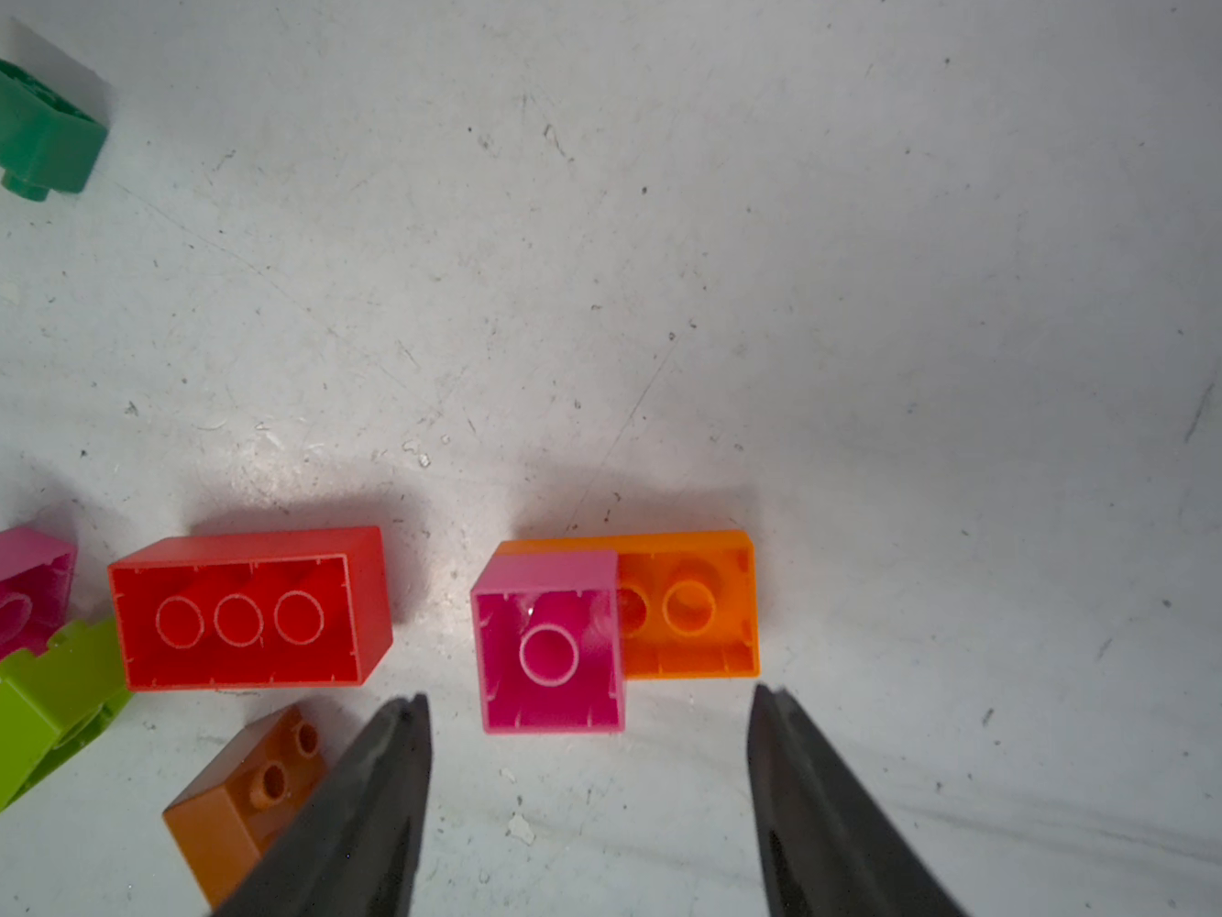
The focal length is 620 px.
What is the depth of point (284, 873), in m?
0.063
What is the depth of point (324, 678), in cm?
14.9
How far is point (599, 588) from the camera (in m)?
0.132
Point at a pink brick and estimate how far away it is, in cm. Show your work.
Pixel: (544, 597)
Opposite edges: (476, 647), (619, 640)
Size in the image = √((619 - 476)² + (647 - 640)²) = 143 px
Real size ≈ 3.1 cm
Depth = focal length · real size / size in the image = 620 · 3.1 / 143 = 13.4 cm
